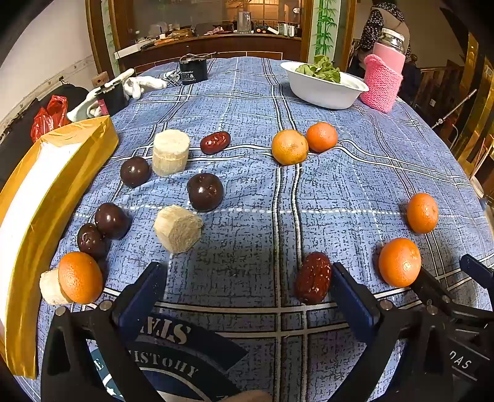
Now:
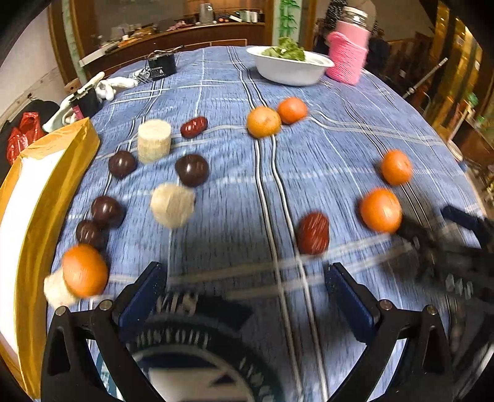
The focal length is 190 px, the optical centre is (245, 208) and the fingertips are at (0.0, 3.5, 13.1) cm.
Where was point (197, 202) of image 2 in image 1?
[205, 228]
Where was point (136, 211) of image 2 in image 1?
[141, 224]
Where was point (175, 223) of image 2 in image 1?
[178, 248]
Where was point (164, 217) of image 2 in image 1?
[167, 240]
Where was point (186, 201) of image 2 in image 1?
[193, 226]
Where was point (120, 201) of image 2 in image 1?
[127, 211]
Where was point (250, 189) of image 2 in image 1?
[264, 222]
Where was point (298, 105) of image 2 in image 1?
[328, 131]
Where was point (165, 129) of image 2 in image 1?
[184, 141]
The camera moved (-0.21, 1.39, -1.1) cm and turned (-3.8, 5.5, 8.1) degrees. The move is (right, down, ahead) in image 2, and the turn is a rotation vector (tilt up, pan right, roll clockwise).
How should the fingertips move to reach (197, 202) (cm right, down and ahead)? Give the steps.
In image 1: (205, 228)
Lens distortion: small
Corrected for the turn = (205, 228) rotated by (3.8, -5.5, -8.1) degrees = (188, 223)
Parallax in y = 223 − 202 = 21 px
Pixels from centre = 223 − 208 = 15 px
Depth = (focal length × move down − pixels from centre × move ahead) / parallax = (190 × 1.39 − 15 × (-1.1)) / 21 = (264.1 − (-16.5)) / 21 = 280.6 / 21 = 13.4 cm
Right of the camera = (x − centre x) × depth / focal length = (197 − 245) × 13.4 / 190 = -3.4 cm
Down from the camera = (y − centre y) × depth / focal length = (202 − 208) × 13.4 / 190 = -0.4 cm
From the fingertips = (right, down, depth) − fingertips = (-3.4, -0.4, 13.4) − (0.0, 3.5, 13.1) = (-3.4, -3.9, 0.3) cm
If I closed now, would that point be between the fingertips? no
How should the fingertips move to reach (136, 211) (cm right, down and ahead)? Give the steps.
In image 1: (141, 224)
Lens distortion: too large to triangulate
Depth by eye ≈ 12.9 cm
Right of the camera ≈ -8.5 cm
Down from the camera ≈ 0.3 cm
From the fingertips = (right, down, depth) − fingertips = (-8.5, 0.3, 12.9) − (0.0, 3.5, 13.1) = (-8.5, -3.2, -0.2) cm
If I closed now, would that point be between the fingertips? no
